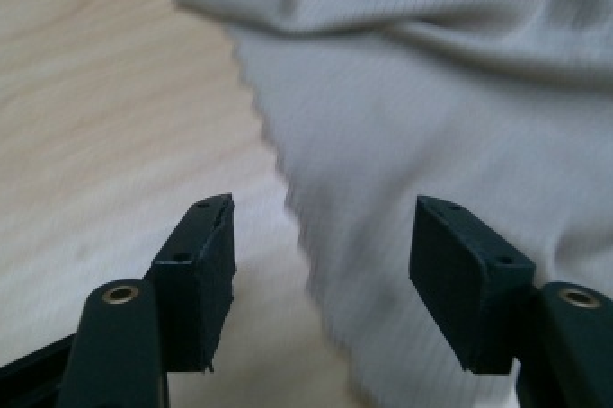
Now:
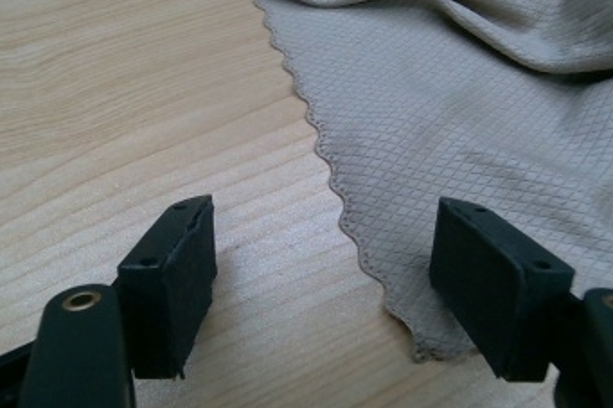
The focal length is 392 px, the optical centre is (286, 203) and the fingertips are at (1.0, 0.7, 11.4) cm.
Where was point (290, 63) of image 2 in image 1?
[260, 101]
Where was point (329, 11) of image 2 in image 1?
[304, 42]
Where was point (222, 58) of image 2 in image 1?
[188, 98]
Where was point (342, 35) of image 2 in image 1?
[317, 67]
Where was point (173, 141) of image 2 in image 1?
[138, 195]
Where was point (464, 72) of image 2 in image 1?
[442, 108]
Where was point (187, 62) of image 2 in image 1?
[152, 103]
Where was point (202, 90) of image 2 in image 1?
[167, 136]
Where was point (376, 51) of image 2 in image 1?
[352, 86]
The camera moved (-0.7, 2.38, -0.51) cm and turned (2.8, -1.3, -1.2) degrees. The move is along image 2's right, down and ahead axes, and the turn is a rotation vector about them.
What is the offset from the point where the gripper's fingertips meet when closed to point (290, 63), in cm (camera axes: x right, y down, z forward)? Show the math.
Same point in image 1: (260, 101)
Lens distortion: small
Without the rotation = (260, 101) rotated by (-2.8, 1.3, 1.2) degrees = (271, 121)
Disparity in y = 121 - 63 = 58 px
Pixels from centre = 121 - 203 = -82 px
Depth = (focal length · move down - pixels from centre · move ahead) / disparity = (392 · 2.38 - (-82) · (-0.51)) / 58 = (932.96 - 41.82) / 58 = 891.14 / 58 = 15.4 cm
Right of the camera = (x - centre x) · depth / focal length = (290 - 286) · 15.4 / 392 = 0.2 cm
Down from the camera = (y - centre y) · depth / focal length = (63 - 203) · 15.4 / 392 = -5.5 cm
Offset = (right, down, depth) - fingertips = (0.2, -5.5, 15.4) - (1.0, 0.7, 11.4) = (-0.8, -6.2, 4.0) cm
Between the fingers? no
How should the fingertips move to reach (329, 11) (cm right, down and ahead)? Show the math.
Same point in image 1: (304, 42)
Lens distortion: small
Without the rotation = (304, 42) rotated by (-2.8, 1.3, 1.2) degrees = (316, 64)
Disparity in y = 64 - 11 = 53 px
Pixels from centre = 64 - 203 = -139 px
Depth = (focal length · move down - pixels from centre · move ahead) / disparity = (392 · 2.38 - (-139) · (-0.51)) / 53 = (932.96 - 70.89) / 53 = 862.07 / 53 = 16.3 cm
Right of the camera = (x - centre x) · depth / focal length = (329 - 286) · 16.3 / 392 = 1.8 cm
Down from the camera = (y - centre y) · depth / focal length = (11 - 203) · 16.3 / 392 = -8.0 cm
Offset = (right, down, depth) - fingertips = (1.8, -8.0, 16.3) - (1.0, 0.7, 11.4) = (0.8, -8.7, 4.9) cm
Between the fingers? no
